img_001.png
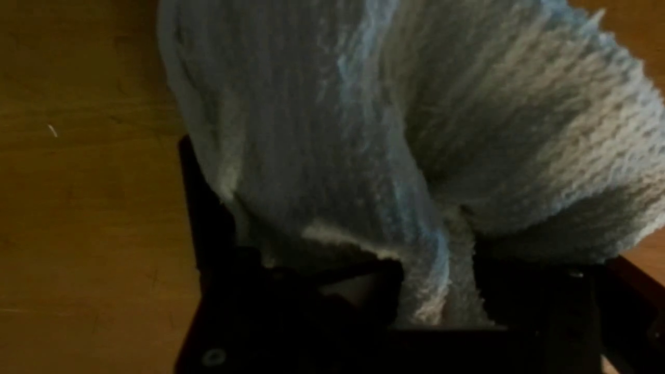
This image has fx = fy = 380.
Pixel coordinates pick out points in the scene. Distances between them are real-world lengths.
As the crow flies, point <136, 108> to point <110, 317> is 17.2 cm.
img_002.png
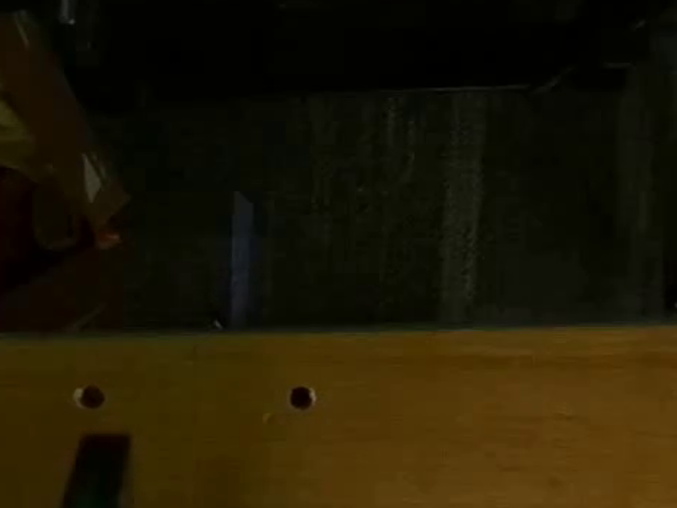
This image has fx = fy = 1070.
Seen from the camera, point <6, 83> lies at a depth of 121.3 cm.
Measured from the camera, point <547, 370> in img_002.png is 40.7 cm away.
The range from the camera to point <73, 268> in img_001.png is 29.4 cm.
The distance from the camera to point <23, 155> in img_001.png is 26.7 cm.
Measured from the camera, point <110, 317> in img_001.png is 30.6 cm away.
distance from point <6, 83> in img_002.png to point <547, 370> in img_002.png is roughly 95.8 cm
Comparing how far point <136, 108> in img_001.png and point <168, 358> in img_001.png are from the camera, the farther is point <168, 358> in img_001.png.
